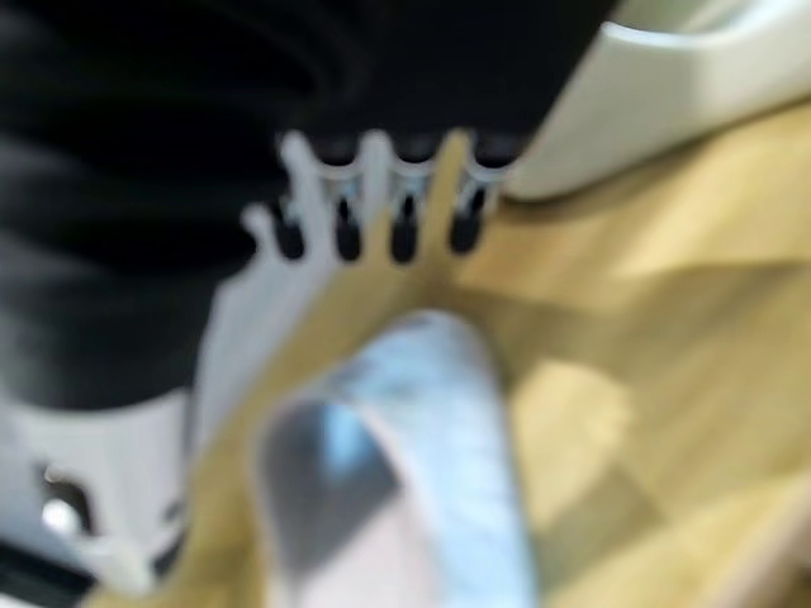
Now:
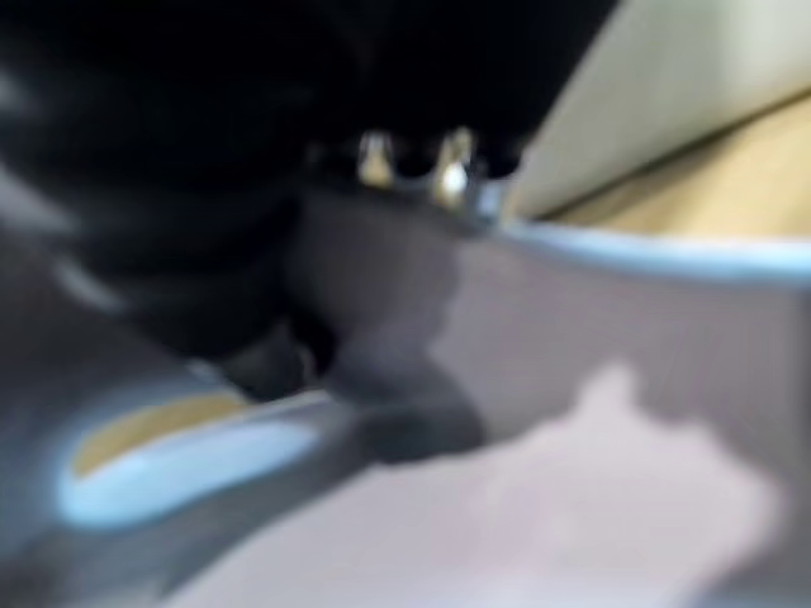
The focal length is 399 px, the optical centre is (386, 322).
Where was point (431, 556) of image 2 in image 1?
[505, 450]
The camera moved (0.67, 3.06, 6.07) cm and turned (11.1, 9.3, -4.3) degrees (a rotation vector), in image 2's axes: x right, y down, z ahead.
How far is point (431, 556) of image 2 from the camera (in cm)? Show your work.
Same point in image 1: (505, 450)
Lens distortion: small
With the camera's turn undone = (505, 450) rotated by (-11.1, -9.3, 4.3) degrees = (431, 543)
Shift in y = 543 - 556 = -13 px
Pixels from centre = 543 - 322 = 221 px
Depth = (focal length * move down - pixels from centre * move ahead) / shift = (399 * 3.06 - 221 * 6.07) / (-13) = (1220.94 - 1341.47) / (-13) = -120.53 / (-13) = 9.3 cm
